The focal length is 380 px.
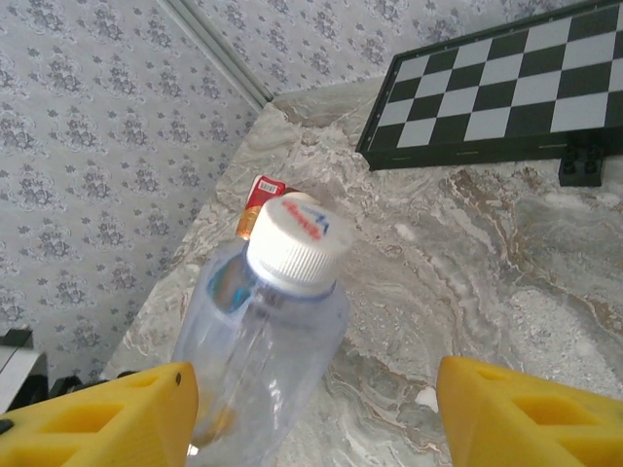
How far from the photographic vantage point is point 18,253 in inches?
22.62

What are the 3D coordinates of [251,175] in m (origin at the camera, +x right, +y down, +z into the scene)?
(-0.110, -0.105, 0.685)

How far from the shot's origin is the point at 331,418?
0.368 meters

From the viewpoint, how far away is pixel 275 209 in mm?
122

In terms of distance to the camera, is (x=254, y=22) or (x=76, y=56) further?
(x=254, y=22)

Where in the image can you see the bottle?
(263,341)

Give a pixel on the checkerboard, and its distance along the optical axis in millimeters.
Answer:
[496,88], 410 millimeters

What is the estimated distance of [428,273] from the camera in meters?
0.389

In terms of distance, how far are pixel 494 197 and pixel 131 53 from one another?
0.629m

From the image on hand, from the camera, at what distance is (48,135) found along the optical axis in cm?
58.2

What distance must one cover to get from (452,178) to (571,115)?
127 mm

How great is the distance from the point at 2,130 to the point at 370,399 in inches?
24.20

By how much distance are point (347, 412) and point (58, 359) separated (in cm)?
53.5

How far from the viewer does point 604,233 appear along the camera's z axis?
1.037ft

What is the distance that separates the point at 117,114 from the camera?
25.56 inches

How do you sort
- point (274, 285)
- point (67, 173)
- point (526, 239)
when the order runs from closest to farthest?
point (274, 285) → point (526, 239) → point (67, 173)

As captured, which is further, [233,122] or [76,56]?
[233,122]

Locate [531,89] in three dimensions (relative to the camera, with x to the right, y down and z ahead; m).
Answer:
(0.223, -0.147, 0.382)

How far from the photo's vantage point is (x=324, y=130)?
2.057ft
